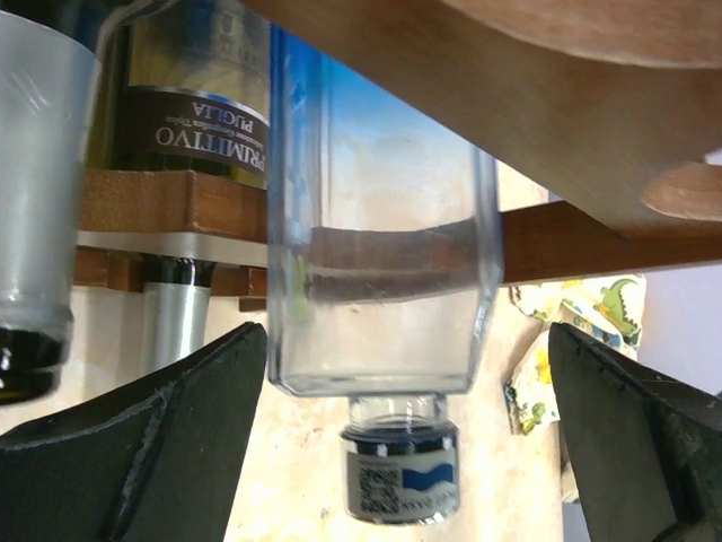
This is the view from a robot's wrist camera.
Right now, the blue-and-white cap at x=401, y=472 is 4.1 cm from the gripper tips.
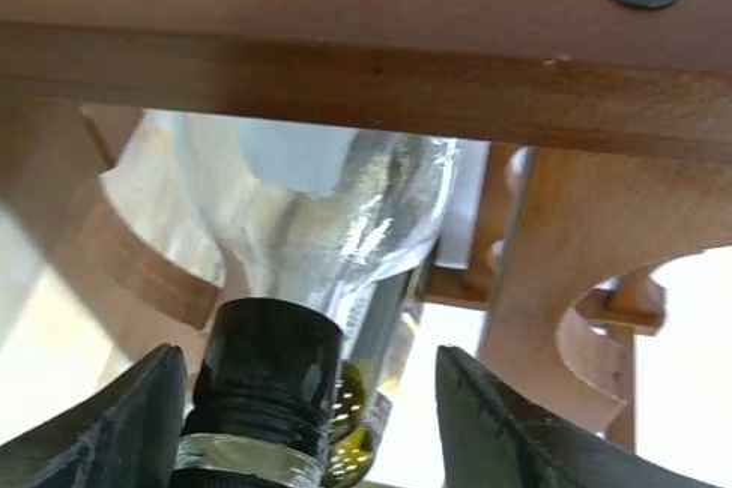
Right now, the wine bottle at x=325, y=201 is 3.8 cm from the gripper tips.
